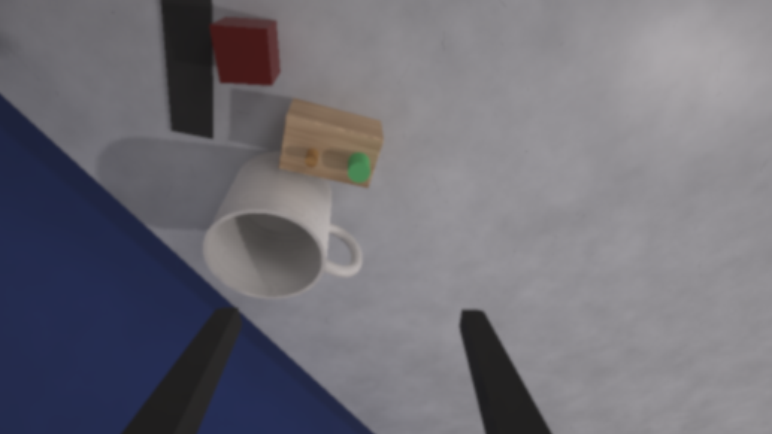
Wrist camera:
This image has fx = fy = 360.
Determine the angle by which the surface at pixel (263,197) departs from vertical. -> about 0°
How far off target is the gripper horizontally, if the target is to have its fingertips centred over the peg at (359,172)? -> about 2.5 centimeters
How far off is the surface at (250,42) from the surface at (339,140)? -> about 8.4 centimeters
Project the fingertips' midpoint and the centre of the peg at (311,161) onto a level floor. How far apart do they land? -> about 3.4 centimeters
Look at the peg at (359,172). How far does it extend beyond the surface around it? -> about 1.7 centimeters
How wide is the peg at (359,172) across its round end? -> about 1.6 centimeters
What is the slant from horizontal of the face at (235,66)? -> about 0°
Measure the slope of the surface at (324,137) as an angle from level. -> about 0°
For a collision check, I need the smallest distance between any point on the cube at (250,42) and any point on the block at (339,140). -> about 2.0 centimeters
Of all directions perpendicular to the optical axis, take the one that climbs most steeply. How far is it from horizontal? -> about 36°
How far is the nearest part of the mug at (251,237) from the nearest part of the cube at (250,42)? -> about 6.5 centimeters
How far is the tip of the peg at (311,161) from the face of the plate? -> about 1.3 centimeters
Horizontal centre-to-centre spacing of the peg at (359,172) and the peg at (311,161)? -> about 3.5 centimeters
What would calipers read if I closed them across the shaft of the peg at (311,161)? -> about 0.9 centimeters
